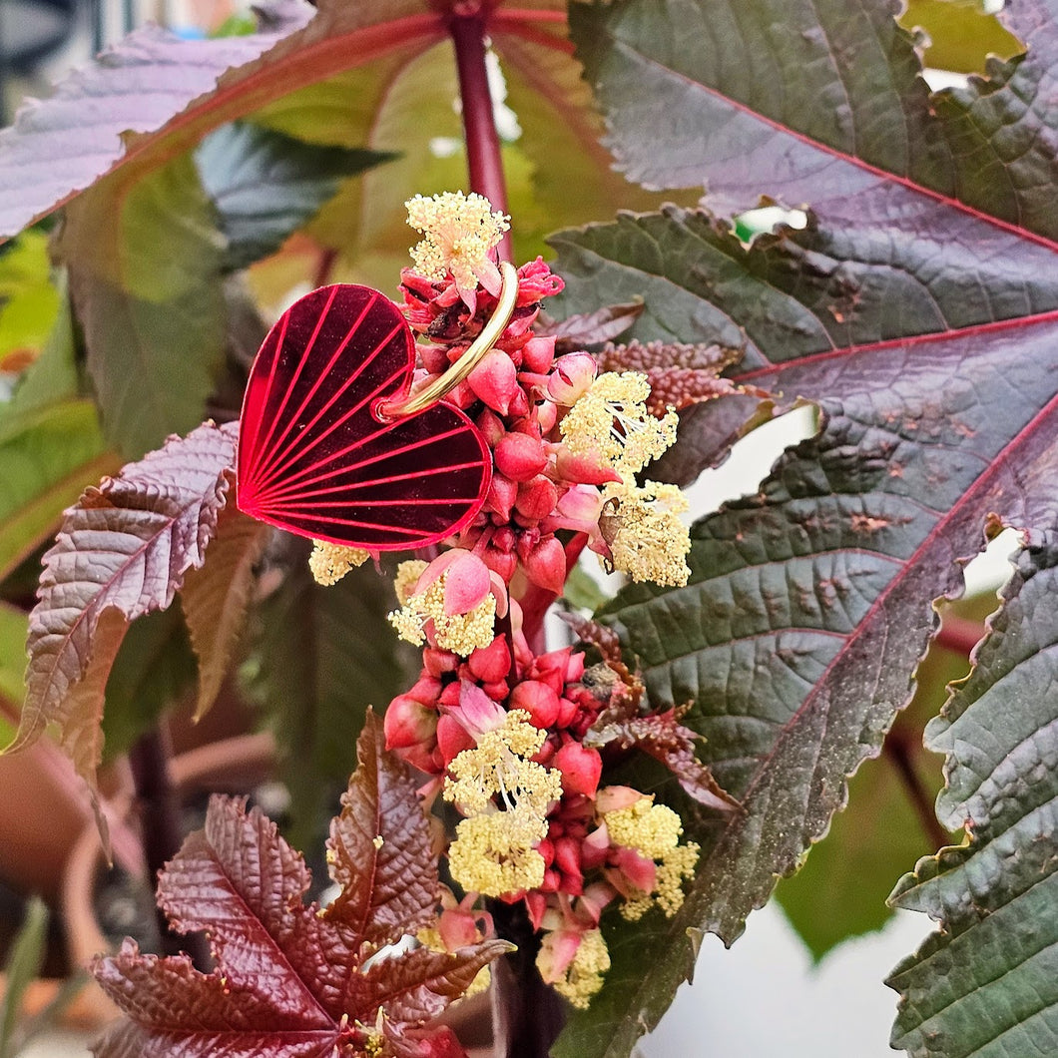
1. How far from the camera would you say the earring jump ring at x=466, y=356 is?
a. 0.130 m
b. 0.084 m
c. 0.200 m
c.
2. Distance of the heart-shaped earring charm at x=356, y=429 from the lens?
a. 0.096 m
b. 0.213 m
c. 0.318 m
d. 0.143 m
b.
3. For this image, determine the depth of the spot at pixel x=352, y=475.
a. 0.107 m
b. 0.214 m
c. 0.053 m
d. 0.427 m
b.
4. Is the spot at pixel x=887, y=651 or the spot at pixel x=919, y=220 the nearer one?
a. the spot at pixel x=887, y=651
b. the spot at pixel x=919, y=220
a.
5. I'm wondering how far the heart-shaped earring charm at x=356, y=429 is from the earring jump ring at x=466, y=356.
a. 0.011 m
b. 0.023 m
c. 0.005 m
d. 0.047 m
b.
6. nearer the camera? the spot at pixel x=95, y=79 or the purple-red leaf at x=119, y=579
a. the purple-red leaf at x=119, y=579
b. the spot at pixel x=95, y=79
a.
